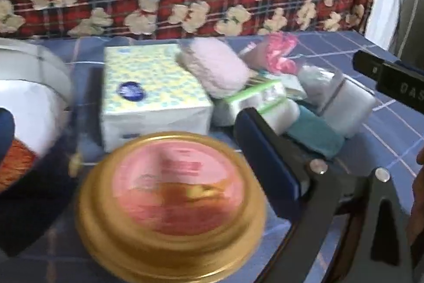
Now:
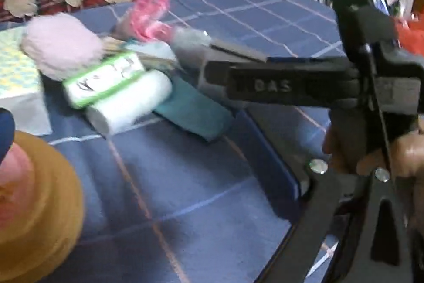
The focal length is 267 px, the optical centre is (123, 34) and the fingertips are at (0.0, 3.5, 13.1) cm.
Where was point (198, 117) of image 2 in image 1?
[321, 140]
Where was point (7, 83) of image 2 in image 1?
[180, 95]
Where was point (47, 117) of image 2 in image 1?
[206, 130]
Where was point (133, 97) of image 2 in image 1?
[275, 119]
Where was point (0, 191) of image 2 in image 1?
[212, 189]
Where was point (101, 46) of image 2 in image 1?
[247, 73]
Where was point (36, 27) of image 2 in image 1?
[203, 47]
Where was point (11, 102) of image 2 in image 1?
[186, 113]
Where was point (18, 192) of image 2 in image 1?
[230, 192]
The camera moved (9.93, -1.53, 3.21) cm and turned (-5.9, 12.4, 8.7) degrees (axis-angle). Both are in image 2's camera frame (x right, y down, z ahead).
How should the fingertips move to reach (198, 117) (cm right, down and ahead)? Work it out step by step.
Same point in image 1: (321, 140)
Lens distortion: too large to triangulate
Estimated depth ≈ 21.7 cm
Right of the camera ≈ 6.5 cm
Down from the camera ≈ 7.2 cm
From the fingertips = (right, down, depth) − fingertips = (6.5, 7.2, 21.7) − (0.0, 3.5, 13.1) = (6.5, 3.7, 8.6) cm
Between the fingers? no
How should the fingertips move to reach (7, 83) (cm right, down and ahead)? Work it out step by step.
Same point in image 1: (180, 95)
Lens distortion: too large to triangulate
Estimated depth ≈ 19.8 cm
Right of the camera ≈ -9.4 cm
Down from the camera ≈ 4.0 cm
From the fingertips = (right, down, depth) − fingertips = (-9.4, 4.0, 19.8) − (0.0, 3.5, 13.1) = (-9.4, 0.5, 6.7) cm
Between the fingers? no
